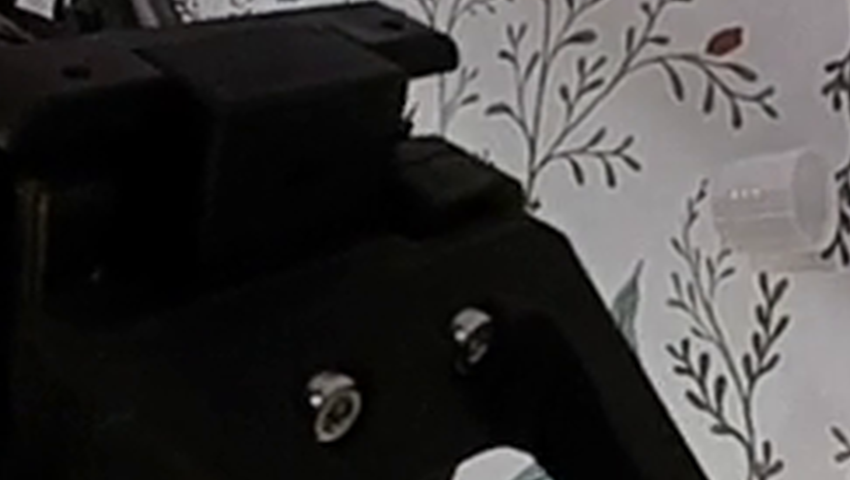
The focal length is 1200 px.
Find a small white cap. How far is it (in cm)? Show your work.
Position in the image: (767, 201)
Endpoints: (711, 206), (834, 206)
Size in the image = 834 - 711 = 123 px
Actual size ~ 2.9 cm
Distance from the camera = focal length * actual size / size in the image = 1200 * 2.9 / 123 = 28.3 cm
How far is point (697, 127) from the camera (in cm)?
31.6
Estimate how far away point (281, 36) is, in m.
0.129
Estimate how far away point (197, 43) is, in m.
0.120
